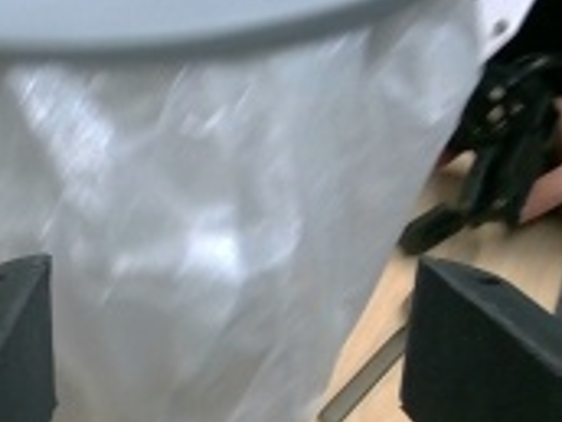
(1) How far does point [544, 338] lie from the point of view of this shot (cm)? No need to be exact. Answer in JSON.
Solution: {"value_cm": 8}
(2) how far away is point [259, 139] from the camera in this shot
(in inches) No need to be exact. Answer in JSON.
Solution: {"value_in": 5}
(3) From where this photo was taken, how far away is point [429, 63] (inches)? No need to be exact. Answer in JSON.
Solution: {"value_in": 7}
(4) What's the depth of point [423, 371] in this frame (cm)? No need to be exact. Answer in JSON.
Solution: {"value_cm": 11}
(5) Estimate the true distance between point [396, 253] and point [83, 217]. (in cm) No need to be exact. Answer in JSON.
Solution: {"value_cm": 38}
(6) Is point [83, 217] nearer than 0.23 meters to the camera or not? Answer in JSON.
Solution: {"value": true}
